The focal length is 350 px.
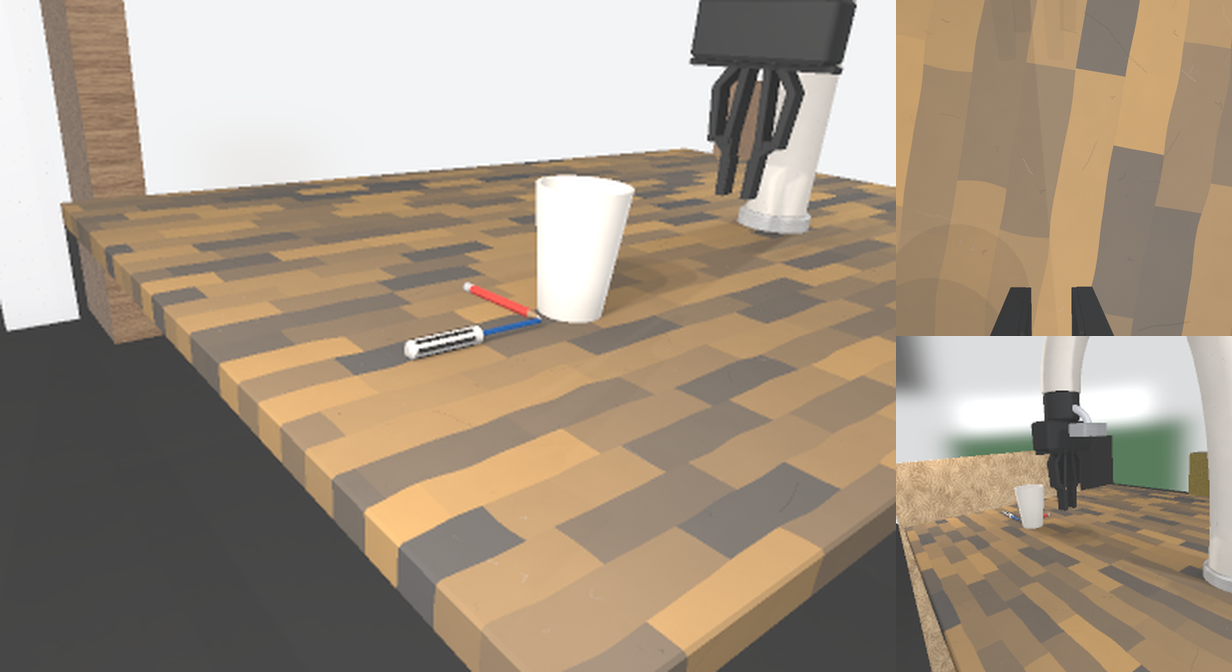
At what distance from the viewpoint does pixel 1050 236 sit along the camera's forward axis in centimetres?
23.1

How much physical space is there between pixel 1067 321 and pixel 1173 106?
15.9cm

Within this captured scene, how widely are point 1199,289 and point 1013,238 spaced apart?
129 millimetres

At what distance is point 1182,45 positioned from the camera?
0.754 feet

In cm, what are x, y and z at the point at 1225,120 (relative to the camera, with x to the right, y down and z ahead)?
(10.5, -3.1, 23.3)

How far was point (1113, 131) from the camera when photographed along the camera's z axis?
0.23 metres

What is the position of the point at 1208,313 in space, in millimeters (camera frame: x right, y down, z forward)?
(97, 98, 239)

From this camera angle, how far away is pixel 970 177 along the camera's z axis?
227 millimetres

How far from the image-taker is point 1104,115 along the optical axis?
0.23 metres

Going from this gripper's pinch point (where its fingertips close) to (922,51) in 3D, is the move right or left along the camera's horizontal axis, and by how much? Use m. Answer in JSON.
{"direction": "left", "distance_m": 0.087}

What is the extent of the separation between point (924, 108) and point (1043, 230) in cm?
11.2

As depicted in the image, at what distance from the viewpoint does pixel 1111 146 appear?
23.1 centimetres

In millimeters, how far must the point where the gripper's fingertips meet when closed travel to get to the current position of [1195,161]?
143

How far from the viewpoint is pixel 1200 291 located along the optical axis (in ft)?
0.78

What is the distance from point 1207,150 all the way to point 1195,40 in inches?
2.84

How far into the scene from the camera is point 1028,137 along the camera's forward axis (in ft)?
0.75

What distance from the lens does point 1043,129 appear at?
228 millimetres

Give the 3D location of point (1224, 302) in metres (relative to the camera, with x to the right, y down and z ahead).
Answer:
(0.107, 0.090, 0.239)

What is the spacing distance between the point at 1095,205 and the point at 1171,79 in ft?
0.32

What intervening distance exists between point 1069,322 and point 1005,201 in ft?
0.30
